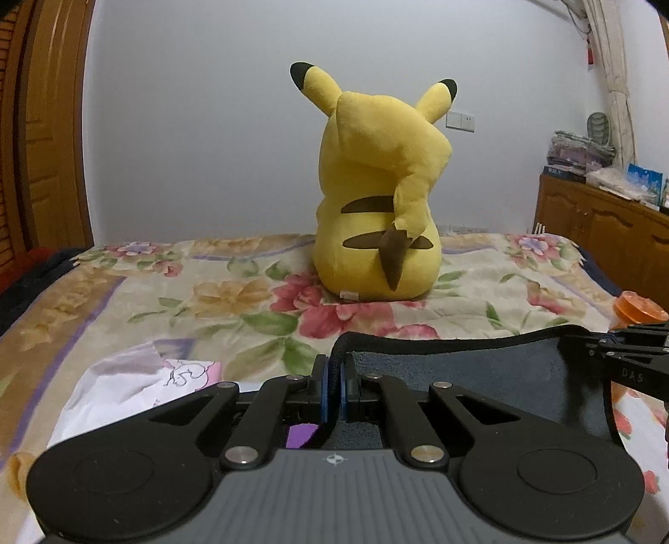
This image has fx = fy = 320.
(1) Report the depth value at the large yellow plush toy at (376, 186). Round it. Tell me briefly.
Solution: Looks like 48 centimeters.
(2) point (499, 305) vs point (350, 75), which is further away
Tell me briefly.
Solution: Farther: point (350, 75)
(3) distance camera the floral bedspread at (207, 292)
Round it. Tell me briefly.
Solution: Somewhere near 53 centimeters.
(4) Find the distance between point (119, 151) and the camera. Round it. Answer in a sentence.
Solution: That's 122 centimeters.
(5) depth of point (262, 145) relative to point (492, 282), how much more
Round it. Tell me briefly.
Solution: About 73 centimeters.
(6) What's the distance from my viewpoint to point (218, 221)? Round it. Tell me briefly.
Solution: 144 centimeters, roughly.
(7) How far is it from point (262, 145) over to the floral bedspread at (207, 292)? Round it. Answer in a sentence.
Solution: The distance is about 101 centimeters.
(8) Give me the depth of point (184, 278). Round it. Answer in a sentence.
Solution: Its depth is about 57 centimeters.
